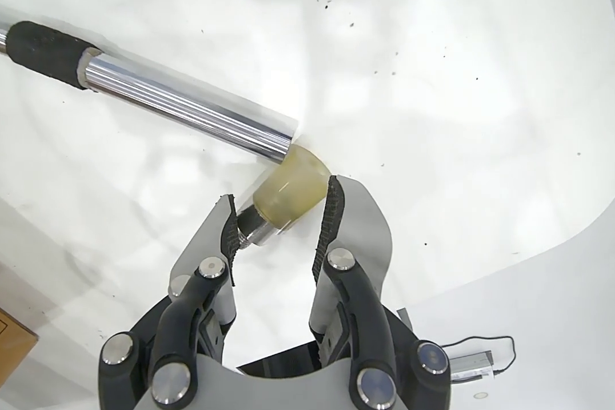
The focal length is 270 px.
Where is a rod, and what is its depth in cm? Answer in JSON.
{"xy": [226, 116], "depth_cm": 11.8}
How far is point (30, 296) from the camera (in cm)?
21.8
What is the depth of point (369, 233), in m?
0.099
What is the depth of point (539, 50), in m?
0.098
